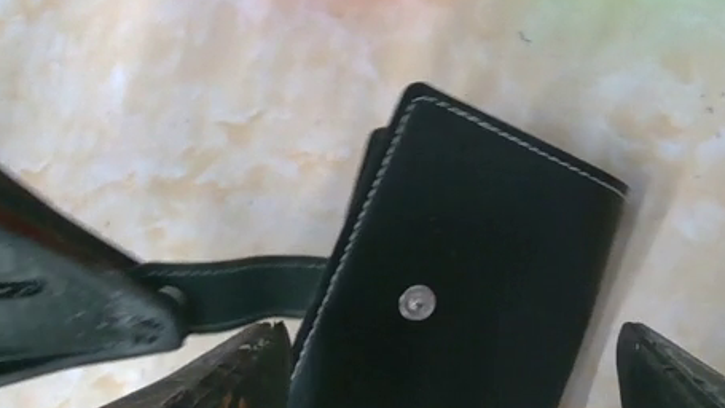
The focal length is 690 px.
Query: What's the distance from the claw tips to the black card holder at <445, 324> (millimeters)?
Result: approx. 33mm
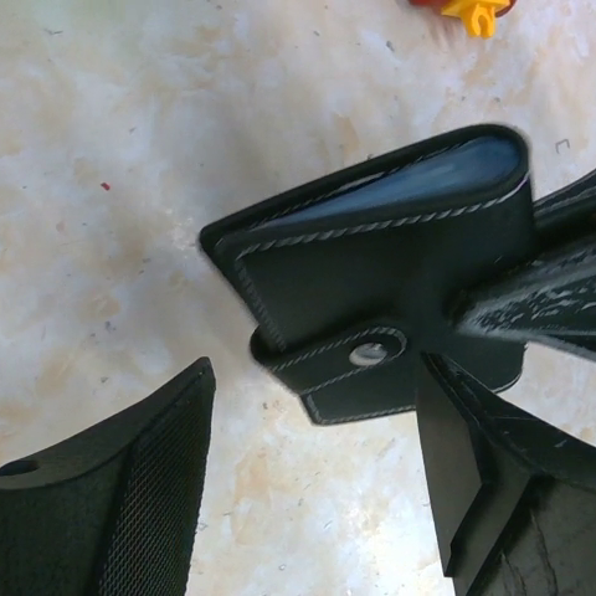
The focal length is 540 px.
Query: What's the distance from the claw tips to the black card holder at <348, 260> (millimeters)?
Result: approx. 42mm
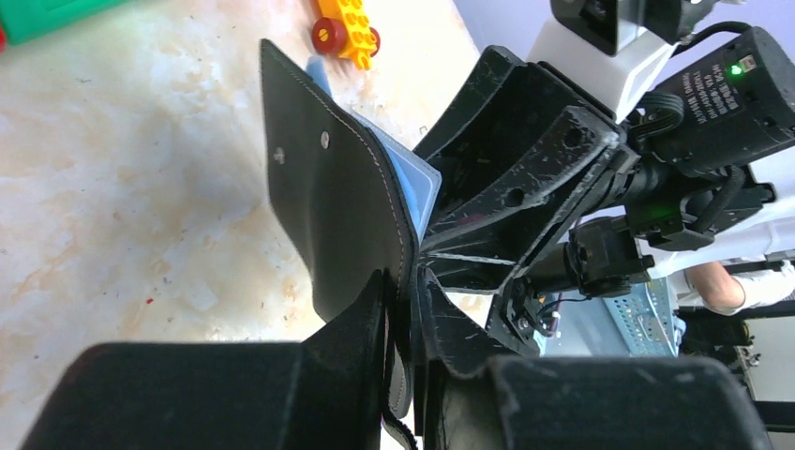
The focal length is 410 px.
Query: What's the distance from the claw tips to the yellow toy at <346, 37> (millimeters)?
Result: approx. 255mm
